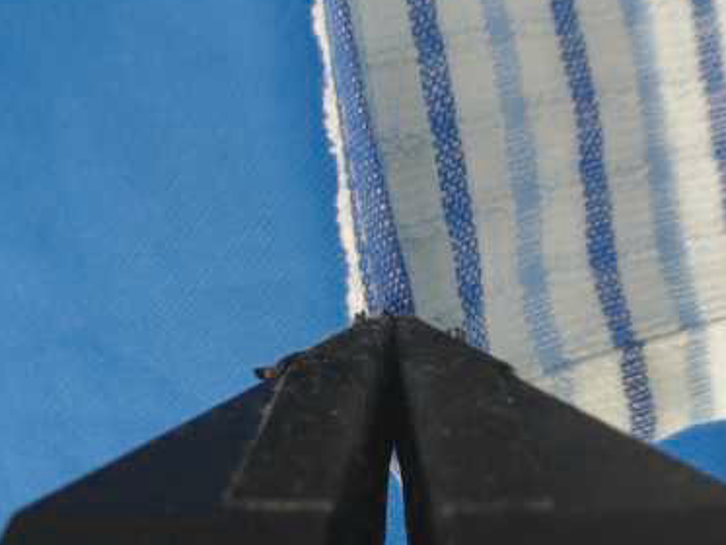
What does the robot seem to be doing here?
It seems to be gripping or handling a piece of cloth by its edge.
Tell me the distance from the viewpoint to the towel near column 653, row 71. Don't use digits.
two hundred twenty-one millimetres
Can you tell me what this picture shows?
A close-up of black gripper jaws at the edge of a white fabric with blue stripes, against a plain blue surface.
